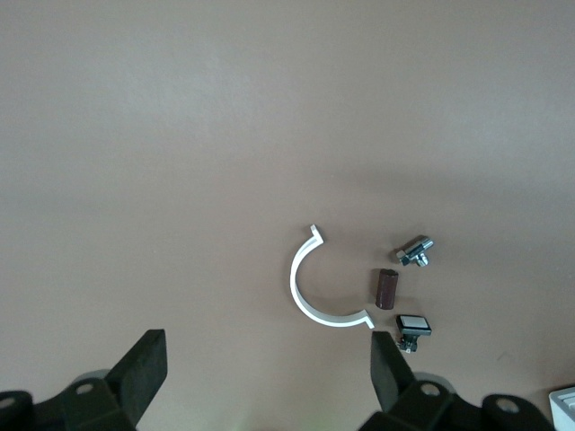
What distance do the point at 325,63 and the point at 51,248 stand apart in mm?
540

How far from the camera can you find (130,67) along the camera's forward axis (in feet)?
1.681

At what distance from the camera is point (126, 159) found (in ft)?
1.793

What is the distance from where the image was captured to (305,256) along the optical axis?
57.6cm

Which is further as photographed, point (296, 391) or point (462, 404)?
point (296, 391)

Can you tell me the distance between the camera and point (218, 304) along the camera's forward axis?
1.977 feet

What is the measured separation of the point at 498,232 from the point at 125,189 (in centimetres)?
60.4

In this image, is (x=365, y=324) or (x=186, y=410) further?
(x=186, y=410)

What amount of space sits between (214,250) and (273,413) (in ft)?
1.111

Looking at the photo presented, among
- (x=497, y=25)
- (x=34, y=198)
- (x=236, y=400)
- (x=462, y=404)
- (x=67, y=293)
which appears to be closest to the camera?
(x=462, y=404)

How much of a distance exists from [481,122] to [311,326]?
0.424 meters

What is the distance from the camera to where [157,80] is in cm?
51.6

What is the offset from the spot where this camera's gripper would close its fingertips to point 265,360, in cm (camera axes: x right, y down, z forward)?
(-3.5, 19.3, 46.2)

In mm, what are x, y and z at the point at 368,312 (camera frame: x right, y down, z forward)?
(135, 159, 597)

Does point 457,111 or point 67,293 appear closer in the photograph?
point 457,111

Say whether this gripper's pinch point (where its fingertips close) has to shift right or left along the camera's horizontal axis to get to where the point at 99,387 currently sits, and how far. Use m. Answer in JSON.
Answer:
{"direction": "left", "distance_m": 0.048}

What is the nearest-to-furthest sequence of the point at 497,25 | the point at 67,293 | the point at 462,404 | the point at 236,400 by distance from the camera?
1. the point at 462,404
2. the point at 497,25
3. the point at 67,293
4. the point at 236,400

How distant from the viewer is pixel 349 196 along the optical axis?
54.9cm

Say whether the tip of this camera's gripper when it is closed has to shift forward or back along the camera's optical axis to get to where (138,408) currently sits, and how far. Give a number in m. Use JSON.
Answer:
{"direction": "back", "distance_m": 0.041}

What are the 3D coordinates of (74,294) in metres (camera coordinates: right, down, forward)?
(-0.380, 0.133, 0.608)

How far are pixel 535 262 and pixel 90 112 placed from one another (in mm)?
747

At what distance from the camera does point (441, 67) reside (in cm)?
49.9

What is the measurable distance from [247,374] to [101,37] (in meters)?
0.600

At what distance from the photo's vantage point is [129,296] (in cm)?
60.5

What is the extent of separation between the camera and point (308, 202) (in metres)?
0.554

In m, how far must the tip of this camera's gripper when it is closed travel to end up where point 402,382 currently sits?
0.069

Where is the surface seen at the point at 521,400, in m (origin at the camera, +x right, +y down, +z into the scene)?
(0.068, 0.053, 0.101)
